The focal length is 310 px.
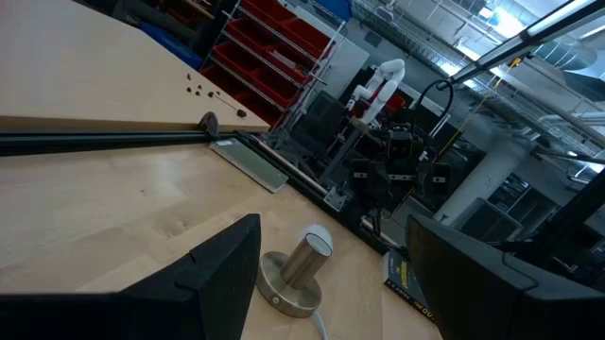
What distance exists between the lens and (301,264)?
379 mm

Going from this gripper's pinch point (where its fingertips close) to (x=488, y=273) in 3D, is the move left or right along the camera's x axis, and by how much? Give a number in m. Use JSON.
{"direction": "right", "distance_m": 0.030}

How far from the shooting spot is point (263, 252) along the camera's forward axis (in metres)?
0.433

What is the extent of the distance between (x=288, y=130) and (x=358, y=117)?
1.147 metres

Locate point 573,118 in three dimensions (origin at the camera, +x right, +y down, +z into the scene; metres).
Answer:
(3.154, -0.641, 3.557)

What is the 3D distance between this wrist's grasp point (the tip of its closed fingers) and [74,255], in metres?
0.254

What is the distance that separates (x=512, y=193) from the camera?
4.517m

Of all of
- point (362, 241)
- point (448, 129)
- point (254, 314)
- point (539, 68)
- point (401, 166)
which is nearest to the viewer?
point (254, 314)

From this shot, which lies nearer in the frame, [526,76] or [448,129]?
[526,76]

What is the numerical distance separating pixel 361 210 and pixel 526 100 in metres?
4.500

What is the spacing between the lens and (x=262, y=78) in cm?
354.8

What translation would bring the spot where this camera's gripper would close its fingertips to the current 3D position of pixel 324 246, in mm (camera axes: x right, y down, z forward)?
(15, 72, 274)

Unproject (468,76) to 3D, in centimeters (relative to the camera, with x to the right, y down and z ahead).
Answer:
(189.4, -111.4, 351.9)

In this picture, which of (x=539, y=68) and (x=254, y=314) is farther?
(x=539, y=68)

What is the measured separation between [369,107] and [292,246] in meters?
2.385

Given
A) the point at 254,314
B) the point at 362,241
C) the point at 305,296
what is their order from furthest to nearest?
the point at 362,241 > the point at 305,296 > the point at 254,314

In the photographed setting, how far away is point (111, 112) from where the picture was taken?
0.486 meters

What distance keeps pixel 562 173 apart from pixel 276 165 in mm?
5212

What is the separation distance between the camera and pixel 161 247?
32.0 cm

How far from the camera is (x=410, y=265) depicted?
2.362 ft

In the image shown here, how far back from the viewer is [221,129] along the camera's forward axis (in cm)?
82.3

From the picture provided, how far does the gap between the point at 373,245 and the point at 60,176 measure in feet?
2.031

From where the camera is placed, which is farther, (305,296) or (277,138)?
(277,138)

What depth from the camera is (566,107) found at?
3.550m

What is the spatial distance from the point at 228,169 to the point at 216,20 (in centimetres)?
350.4

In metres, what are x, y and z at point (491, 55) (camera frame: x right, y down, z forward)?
(1.914, -1.212, 3.115)

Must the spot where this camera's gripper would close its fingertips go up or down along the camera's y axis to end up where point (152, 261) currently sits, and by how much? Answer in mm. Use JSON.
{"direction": "down", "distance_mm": 68}
